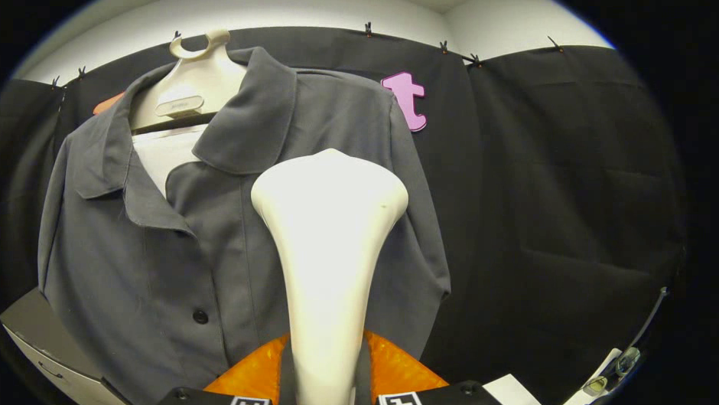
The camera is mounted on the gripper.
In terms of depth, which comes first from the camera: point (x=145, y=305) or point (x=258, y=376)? point (x=258, y=376)
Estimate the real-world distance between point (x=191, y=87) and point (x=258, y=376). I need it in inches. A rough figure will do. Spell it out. eleven inches
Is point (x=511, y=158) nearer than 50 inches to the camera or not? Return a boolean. true
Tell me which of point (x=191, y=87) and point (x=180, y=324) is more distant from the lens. point (x=191, y=87)
